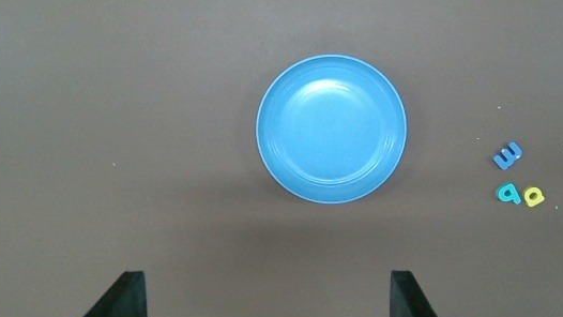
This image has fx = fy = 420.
Before I do anything, I need to know how wide the blue plate at (331, 121) is.
196 millimetres
What is the distance between the camera and the blue plate at (331, 121)?
562 millimetres
